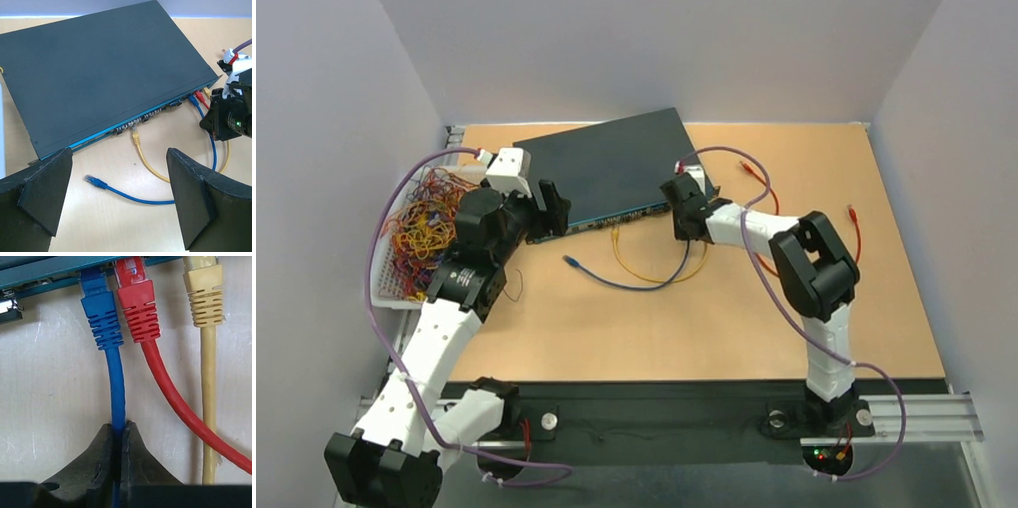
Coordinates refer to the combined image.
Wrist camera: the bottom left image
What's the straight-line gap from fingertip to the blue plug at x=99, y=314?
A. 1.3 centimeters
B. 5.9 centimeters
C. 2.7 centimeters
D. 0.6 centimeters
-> B.
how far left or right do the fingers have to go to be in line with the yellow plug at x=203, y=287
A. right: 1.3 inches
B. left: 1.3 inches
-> A.
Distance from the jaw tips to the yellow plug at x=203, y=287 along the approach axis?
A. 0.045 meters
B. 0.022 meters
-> B.
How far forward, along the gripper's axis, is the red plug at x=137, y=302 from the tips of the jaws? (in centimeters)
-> 1.5 centimeters
